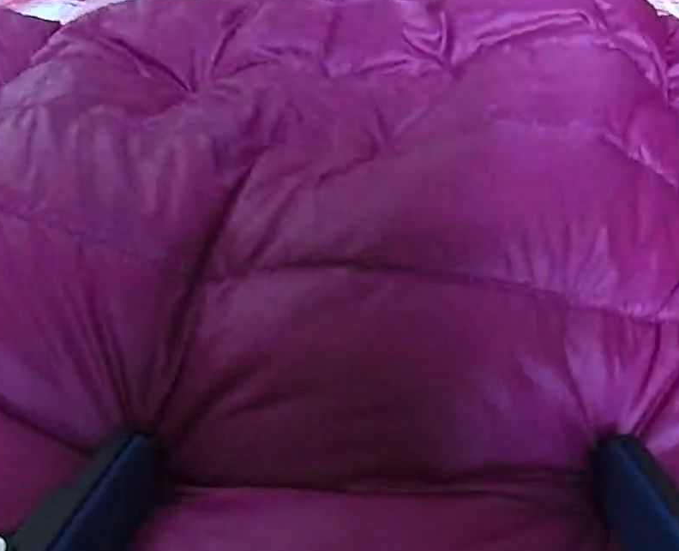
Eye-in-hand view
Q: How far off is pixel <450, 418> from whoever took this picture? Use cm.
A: Looks like 10.4 centimeters.
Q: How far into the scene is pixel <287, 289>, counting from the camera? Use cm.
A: About 12.2 centimeters.
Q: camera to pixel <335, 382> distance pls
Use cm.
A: 11.0 centimeters from the camera.
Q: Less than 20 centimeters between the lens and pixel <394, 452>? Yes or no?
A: Yes
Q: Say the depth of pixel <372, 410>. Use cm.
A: Depth: 10.7 centimeters.
